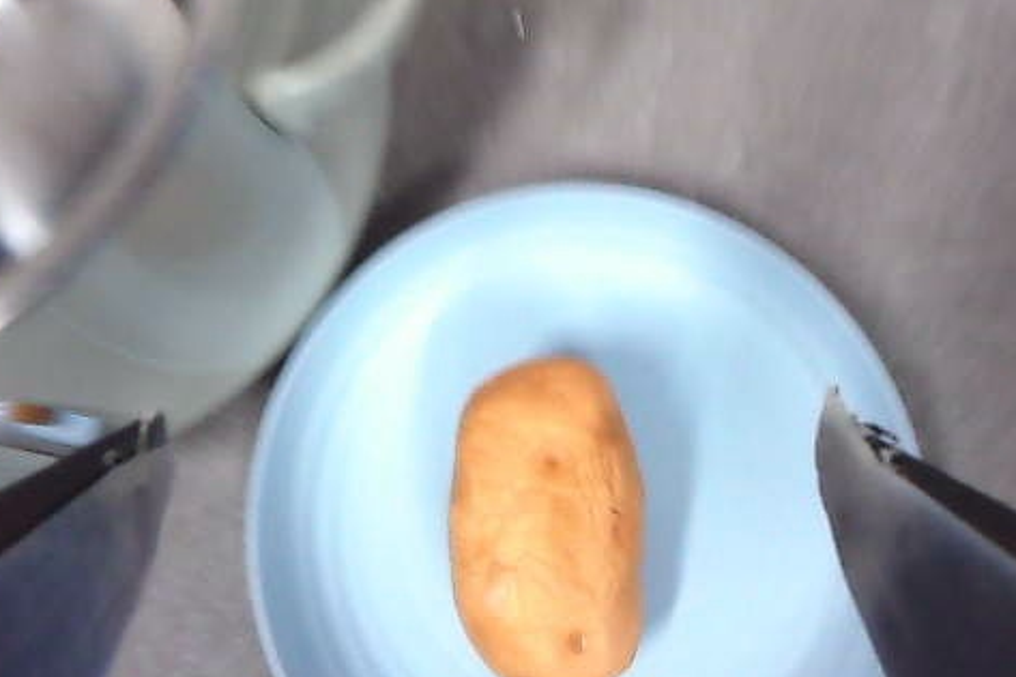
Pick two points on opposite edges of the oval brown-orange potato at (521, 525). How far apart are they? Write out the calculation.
Actual size ≈ 5.2 cm
Edge pixels: (449, 524), (640, 528)
Apparent size = √((640 - 449)² + (528 - 524)²) = 191 px
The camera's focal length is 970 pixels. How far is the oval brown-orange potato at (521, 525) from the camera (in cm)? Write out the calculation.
Depth = focal length × actual size / apparent size = 970 × 5.2 / 191 = 26.4 cm
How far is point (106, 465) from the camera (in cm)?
10.9
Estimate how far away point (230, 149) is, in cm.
23.4
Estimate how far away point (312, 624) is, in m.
0.302
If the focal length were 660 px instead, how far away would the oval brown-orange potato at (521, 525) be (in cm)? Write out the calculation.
Depth = focal length × actual size / apparent size = 660 × 5.2 / 191 = 18.0 cm
